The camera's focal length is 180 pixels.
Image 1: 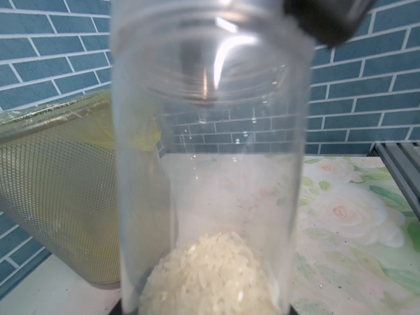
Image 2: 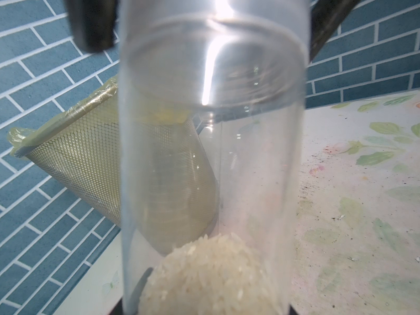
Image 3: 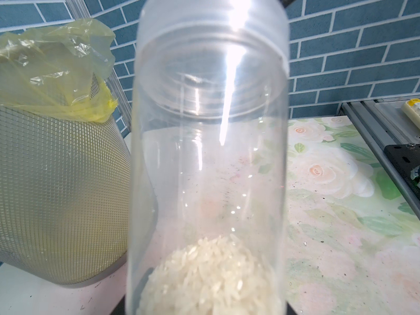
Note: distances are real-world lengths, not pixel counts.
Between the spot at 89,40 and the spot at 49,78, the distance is 5.4 cm.
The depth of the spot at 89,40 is 17.6 cm.
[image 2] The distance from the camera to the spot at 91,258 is 46.2 cm.
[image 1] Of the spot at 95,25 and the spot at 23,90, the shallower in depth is the spot at 23,90.
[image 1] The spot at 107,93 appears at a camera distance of 19.7 cm.
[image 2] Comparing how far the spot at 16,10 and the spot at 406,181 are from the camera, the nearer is the spot at 406,181.
